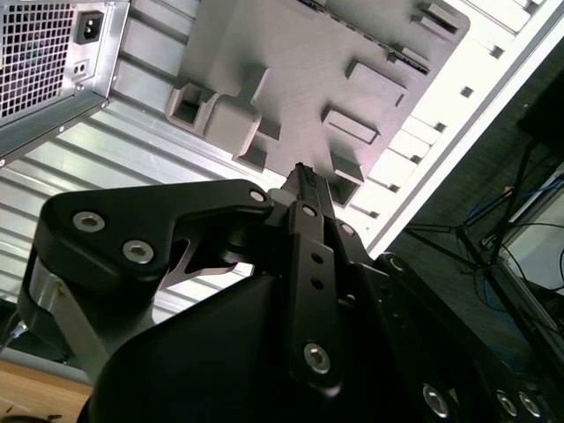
Judging by depth only, is the surface at column 193, row 319 nearer to the viewer than the surface at column 431, row 95? Answer: yes
quick check: the surface at column 552, row 166 or the surface at column 214, row 130 closer to cam? Answer: surface at column 214, row 130
Calculate the distance from the surface at column 431, row 95 to the surface at column 263, row 316. Use centimetres. Answer: 32.6
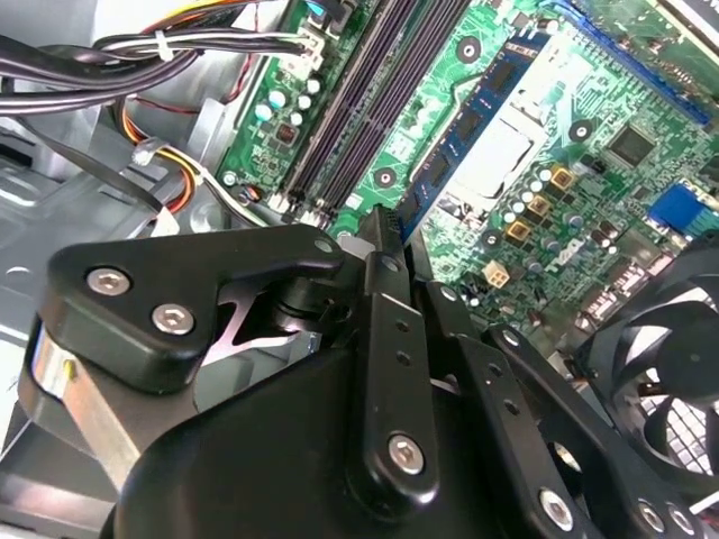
Judging by depth only, is the surface at column 677, row 152 nearer to the viewer than the surface at column 483, row 439? Answer: no
quick check: the surface at column 51, row 139 or the surface at column 426, row 368 closer to cam? Answer: surface at column 426, row 368
Calculate the distance from the surface at column 426, row 368 to the surface at column 205, row 108. Use centimetres. Answer: 19.9
